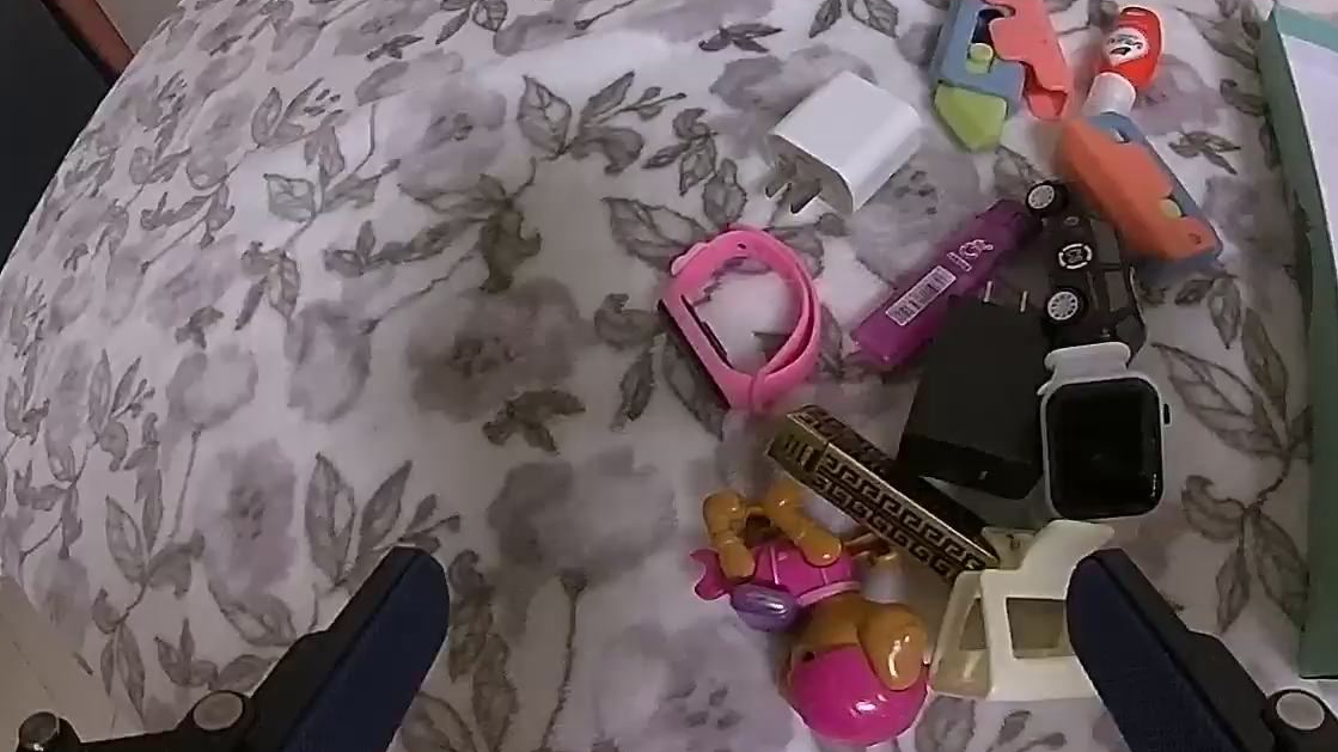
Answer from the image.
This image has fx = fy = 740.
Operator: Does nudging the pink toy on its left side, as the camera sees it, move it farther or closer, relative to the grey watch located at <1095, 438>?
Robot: closer
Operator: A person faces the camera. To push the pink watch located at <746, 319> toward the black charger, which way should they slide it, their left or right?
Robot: left
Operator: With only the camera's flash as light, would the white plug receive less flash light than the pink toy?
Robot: yes
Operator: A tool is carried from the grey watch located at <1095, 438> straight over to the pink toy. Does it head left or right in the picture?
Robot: left
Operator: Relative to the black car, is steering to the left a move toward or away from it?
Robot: away from
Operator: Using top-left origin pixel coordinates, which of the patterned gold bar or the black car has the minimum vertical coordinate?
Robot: the black car
